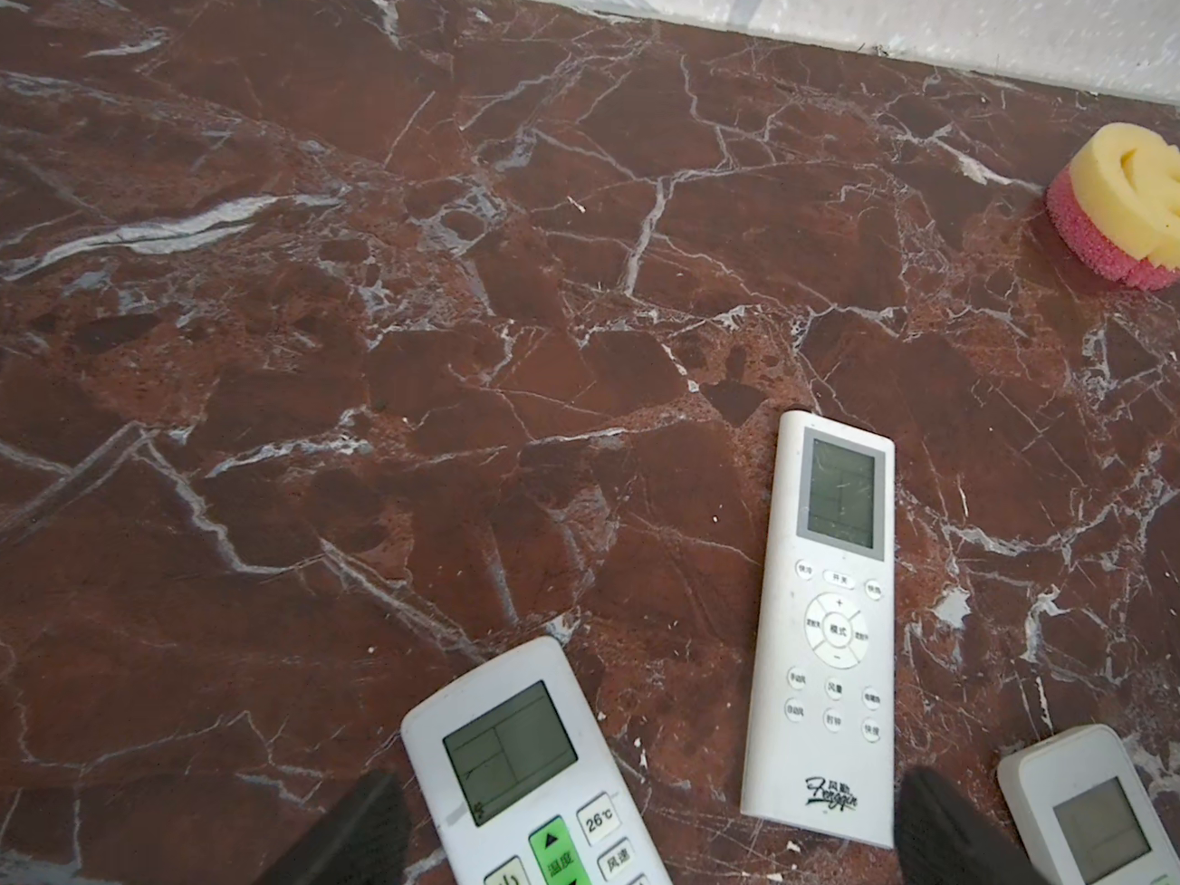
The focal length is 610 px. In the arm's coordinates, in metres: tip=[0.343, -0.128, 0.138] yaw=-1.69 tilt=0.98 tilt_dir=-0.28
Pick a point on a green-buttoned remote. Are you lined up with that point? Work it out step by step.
Green-buttoned remote: pixel (547, 820)
Spot straight below the gripper: (564, 809)
Error right in the image: about -0.005 m
Error up in the image: about -0.003 m
Image right, in the arm's axes = (cos(yaw), sin(yaw)) = (cos(-1.69), sin(-1.69)) = (-0.119, -0.993)
Image up, in the arm's axes = (-sin(yaw), cos(yaw)) = (0.993, -0.119)
Move = error right * image right + error up * image up = -0.005 * (-0.119, -0.993) + (-0.003) * (0.993, -0.119) = (-0.002, 0.005) m
Target = tip + move = (0.343, -0.128) + (-0.002, 0.005) = (0.341, -0.123) m
Distance to move = sqrt((-0.002)^2 + 0.005^2) = 0.005 m
Lined up (within 0.02 m)? 0.005 < 0.02, so yes
